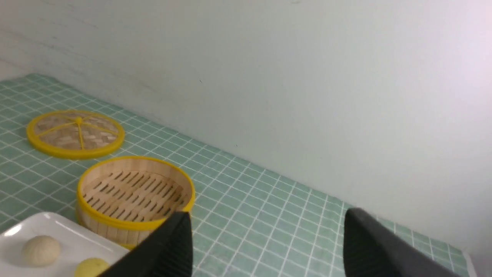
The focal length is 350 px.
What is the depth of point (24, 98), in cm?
100.9
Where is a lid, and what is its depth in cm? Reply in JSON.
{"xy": [75, 135], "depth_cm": 86.7}
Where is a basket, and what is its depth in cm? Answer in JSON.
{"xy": [133, 189], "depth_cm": 75.5}
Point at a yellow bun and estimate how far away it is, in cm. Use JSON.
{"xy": [98, 264], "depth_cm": 54.5}
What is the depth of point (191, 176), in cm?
89.9
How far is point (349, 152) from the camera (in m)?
0.93
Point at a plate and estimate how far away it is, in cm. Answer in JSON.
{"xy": [82, 244], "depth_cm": 61.3}
